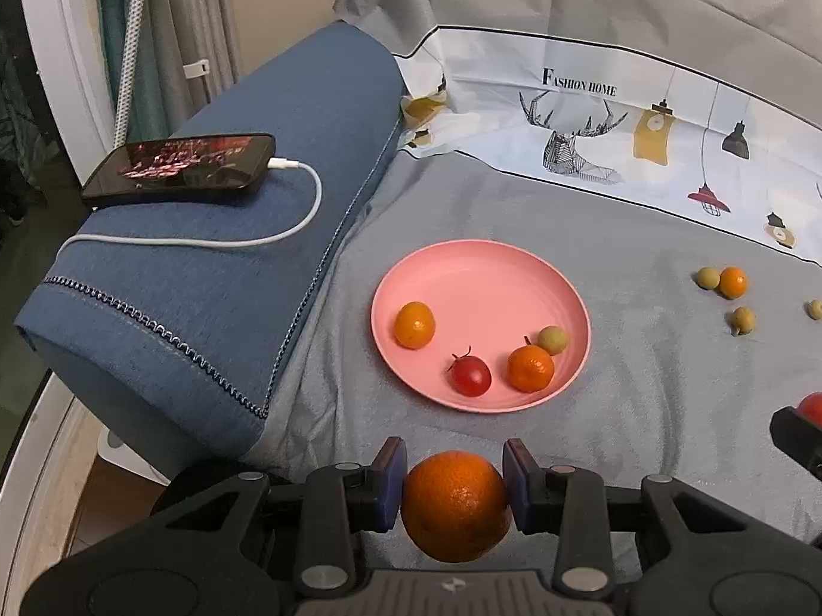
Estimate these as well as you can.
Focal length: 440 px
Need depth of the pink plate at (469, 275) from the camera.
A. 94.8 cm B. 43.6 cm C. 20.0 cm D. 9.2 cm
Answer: B.
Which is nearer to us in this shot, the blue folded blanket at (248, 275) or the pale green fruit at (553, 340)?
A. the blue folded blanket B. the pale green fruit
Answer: A.
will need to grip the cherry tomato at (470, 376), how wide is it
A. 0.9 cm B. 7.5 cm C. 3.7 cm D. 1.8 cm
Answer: C.
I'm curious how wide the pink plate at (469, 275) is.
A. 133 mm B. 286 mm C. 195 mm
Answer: C.
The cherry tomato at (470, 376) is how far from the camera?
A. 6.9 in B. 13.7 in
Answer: B.
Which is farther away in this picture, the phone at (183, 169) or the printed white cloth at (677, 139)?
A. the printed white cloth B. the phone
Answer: A.
